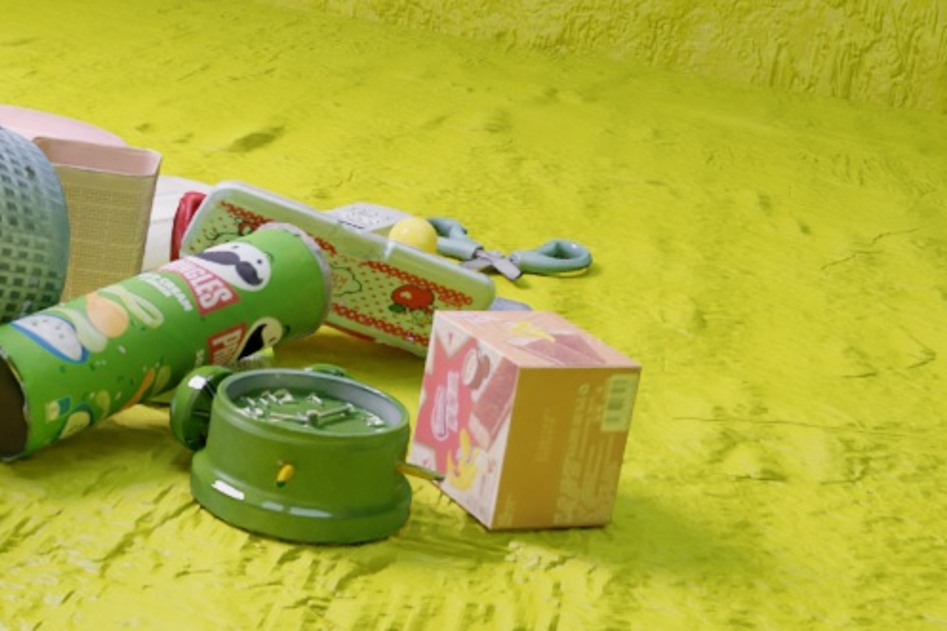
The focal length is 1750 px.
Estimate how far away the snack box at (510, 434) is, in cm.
94.5
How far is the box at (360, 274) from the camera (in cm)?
115.2
